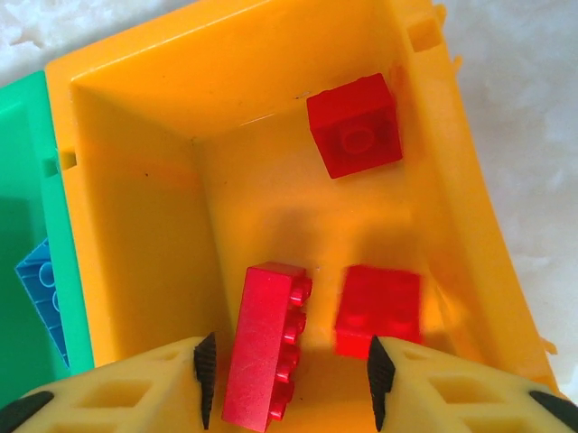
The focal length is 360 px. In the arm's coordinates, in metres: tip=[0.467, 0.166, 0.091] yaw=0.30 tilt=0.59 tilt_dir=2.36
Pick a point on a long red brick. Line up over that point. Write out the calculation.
Long red brick: pixel (266, 343)
Spot straight below the gripper: (339, 304)
Offset right in the picture ≈ -0.023 m
Offset up in the picture ≈ -0.012 m
Picture right, in the arm's axes = (cos(yaw), sin(yaw)) = (cos(0.30), sin(0.30)) = (0.955, 0.296)
Picture up, in the arm's axes = (-sin(yaw), cos(yaw)) = (-0.296, 0.955)
Move = offset right * picture right + offset up * picture up = -0.023 * (0.955, 0.296) + (-0.012) * (-0.296, 0.955) = (-0.018, -0.018) m
Goal = tip + move = (0.467, 0.166) + (-0.018, -0.018) = (0.449, 0.148) m
Distance to move = sqrt((-0.018)^2 + (-0.018)^2) = 0.025 m
Already lined up (within 0.02 m)? 0.025 >= 0.02, so no
